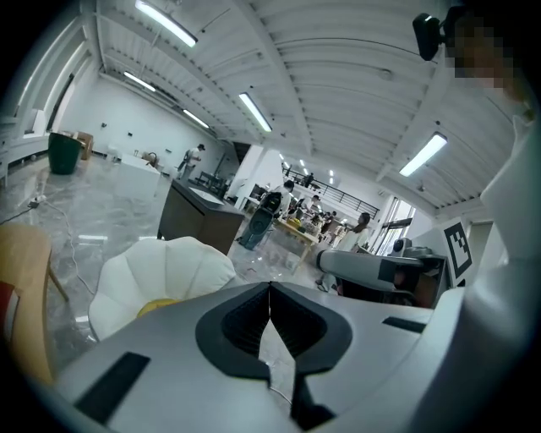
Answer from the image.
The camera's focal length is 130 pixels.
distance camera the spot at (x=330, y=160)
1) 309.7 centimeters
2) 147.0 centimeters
1
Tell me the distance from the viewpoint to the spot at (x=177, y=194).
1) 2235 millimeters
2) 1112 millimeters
2
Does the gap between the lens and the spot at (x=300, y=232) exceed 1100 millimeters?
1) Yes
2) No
1
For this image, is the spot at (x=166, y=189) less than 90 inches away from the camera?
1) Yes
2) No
2
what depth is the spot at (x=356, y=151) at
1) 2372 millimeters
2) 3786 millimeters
1
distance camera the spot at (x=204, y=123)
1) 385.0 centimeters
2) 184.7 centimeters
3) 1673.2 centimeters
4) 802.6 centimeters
1
